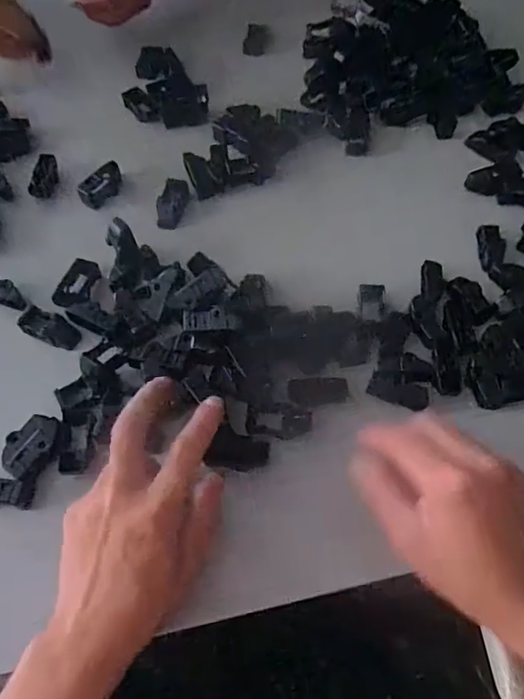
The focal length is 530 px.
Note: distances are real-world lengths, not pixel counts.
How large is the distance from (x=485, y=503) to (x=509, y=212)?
0.32 meters

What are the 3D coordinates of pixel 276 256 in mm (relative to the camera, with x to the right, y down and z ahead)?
(15, -95, 548)

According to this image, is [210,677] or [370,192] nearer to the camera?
[210,677]

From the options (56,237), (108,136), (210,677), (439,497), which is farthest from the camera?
(108,136)

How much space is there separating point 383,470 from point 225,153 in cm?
35.8

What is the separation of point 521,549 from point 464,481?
5.2cm

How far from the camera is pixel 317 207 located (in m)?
0.55

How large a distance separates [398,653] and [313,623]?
0.06 metres

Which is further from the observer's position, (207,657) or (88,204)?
(88,204)

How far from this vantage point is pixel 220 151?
0.54 meters

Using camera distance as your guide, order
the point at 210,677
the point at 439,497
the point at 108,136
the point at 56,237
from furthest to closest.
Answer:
the point at 108,136, the point at 56,237, the point at 210,677, the point at 439,497

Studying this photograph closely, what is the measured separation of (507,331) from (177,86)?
0.43 meters

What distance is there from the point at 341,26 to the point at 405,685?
64.3 centimetres

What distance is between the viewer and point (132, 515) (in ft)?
1.03

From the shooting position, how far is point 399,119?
563 mm

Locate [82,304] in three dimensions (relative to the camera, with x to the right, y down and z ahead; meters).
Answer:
(-0.154, -0.039, 0.456)

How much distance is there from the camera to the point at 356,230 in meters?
0.55

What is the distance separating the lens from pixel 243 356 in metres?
0.41

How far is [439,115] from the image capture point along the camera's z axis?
22.42 inches

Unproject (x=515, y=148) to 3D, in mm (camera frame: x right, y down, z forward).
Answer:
(258, -204, 541)

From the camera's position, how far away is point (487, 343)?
427mm

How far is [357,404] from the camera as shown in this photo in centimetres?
41.4
